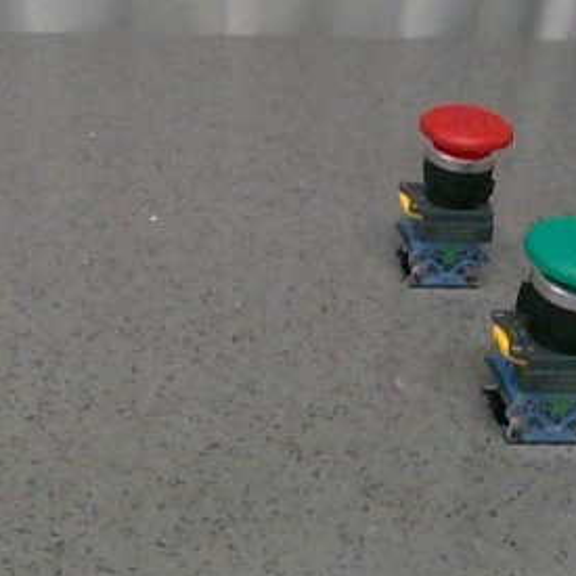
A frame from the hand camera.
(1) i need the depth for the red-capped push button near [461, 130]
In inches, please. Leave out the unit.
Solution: 13.3
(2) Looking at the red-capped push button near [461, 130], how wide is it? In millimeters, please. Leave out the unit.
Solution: 35
